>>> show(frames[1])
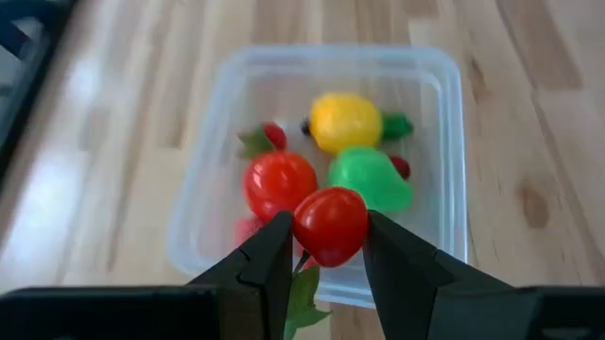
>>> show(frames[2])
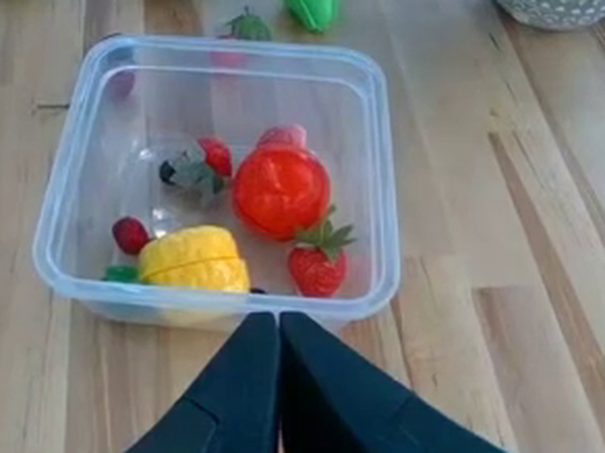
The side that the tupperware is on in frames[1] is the right.
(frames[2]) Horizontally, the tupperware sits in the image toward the left.
